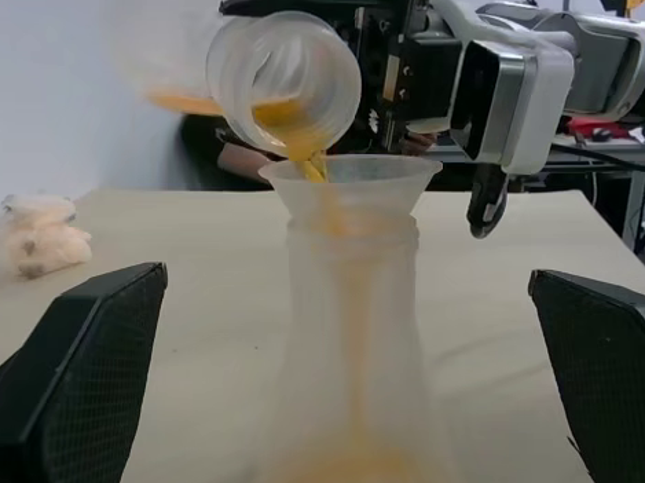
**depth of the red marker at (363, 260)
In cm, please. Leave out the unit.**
no red marker in view

**Estimate depth: the crumpled white wad at (41, 242). In cm, please. Leave out the unit.**
54.8

